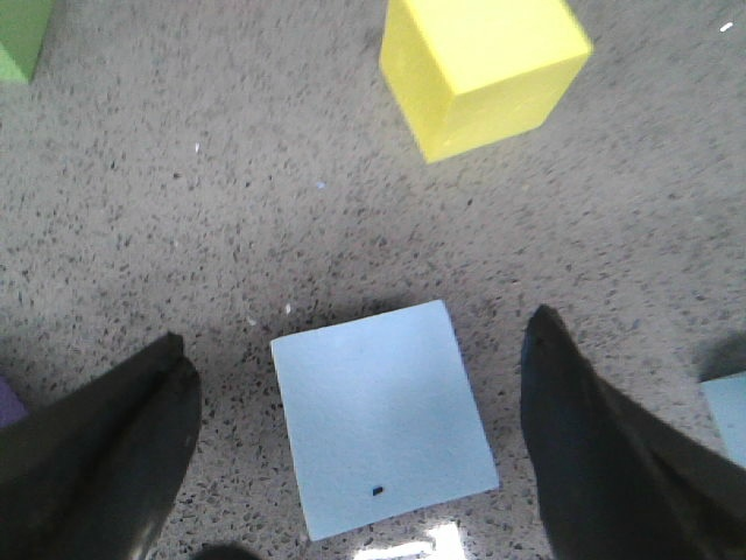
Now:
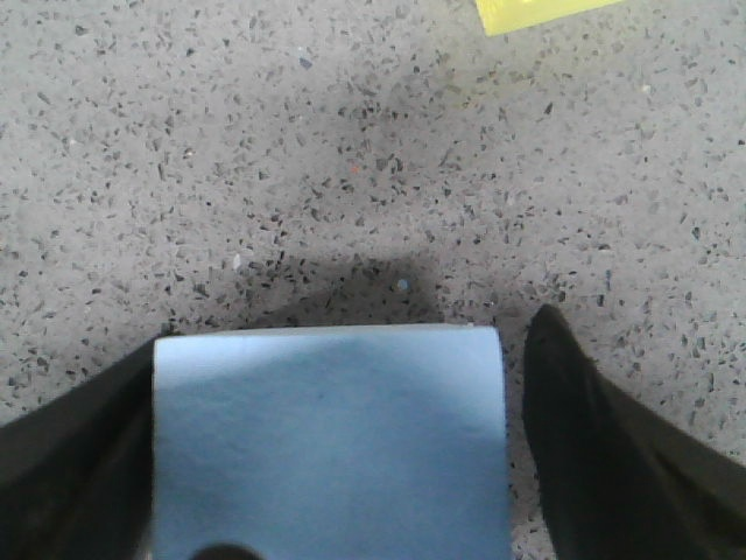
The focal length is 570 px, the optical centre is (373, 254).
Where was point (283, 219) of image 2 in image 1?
[315, 280]
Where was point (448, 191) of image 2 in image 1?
[416, 255]
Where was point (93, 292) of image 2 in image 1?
[196, 336]
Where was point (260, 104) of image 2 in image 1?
[294, 212]
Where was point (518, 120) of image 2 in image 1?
[452, 210]
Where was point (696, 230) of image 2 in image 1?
[568, 266]
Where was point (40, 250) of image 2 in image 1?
[159, 312]
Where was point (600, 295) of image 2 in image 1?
[517, 310]
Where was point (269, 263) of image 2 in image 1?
[309, 307]
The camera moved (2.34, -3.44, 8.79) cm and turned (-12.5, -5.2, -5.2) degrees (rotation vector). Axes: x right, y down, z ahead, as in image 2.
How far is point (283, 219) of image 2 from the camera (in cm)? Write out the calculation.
Match in image 1: (315, 280)
Lens distortion: small
Corrected for the turn = (315, 280) rotated by (12.5, 5.2, 5.2) degrees = (370, 152)
Parallax in x = 370 − 283 = 87 px
Pixels from centre = 370 − 373 = -3 px
Depth = (focal length × move right − pixels from centre × move ahead) / parallax = (570 × 2.34 − (-3) × 8.79) / 87 = (1333.8 − (-26.37)) / 87 = 1360.17 / 87 = 15.6 cm
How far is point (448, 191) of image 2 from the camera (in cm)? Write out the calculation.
Match in image 1: (416, 255)
Lens distortion: small
Corrected for the turn = (416, 255) rotated by (12.5, 5.2, 5.2) degrees = (476, 135)
Parallax in y = 135 − 191 = -56 px
Pixels from centre = 135 − 254 = -119 px
Depth = (focal length × move down − pixels from centre × move ahead) / parallax = (570 × (-3.44) − (-119) × 8.79) / (-56) = (-1960.8 − (-1046.01)) / (-56) = -914.79 / (-56) = 16.3 cm
